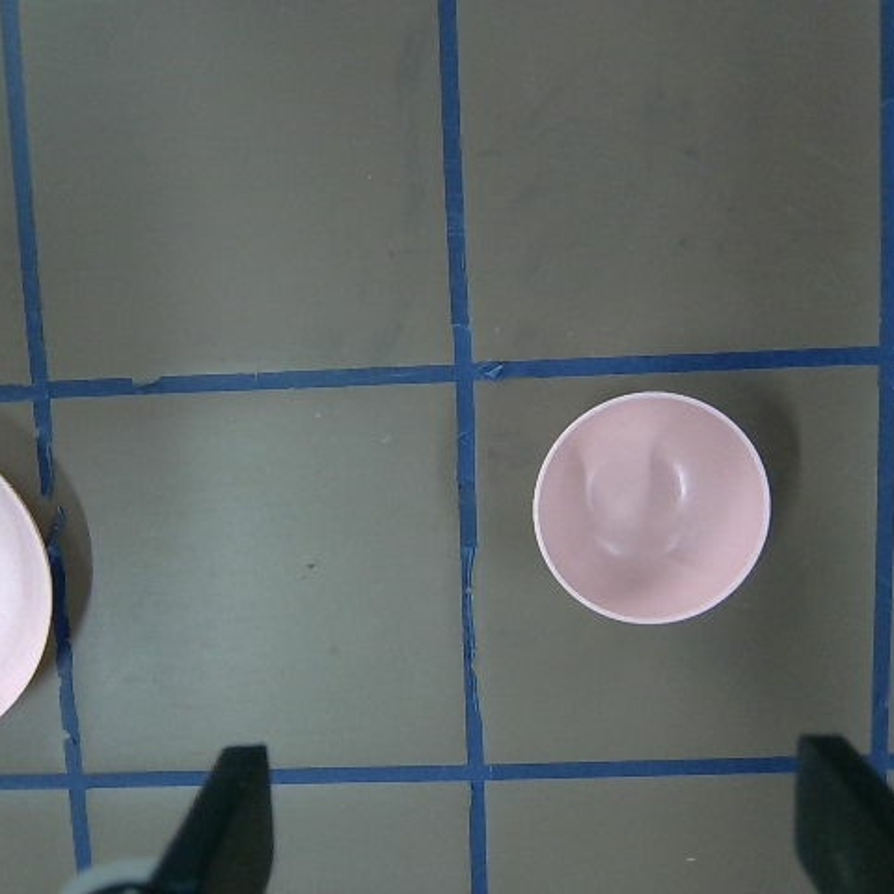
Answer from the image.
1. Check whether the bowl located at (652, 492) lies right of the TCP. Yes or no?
Yes.
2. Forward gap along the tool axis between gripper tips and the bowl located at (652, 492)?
0.328 m.
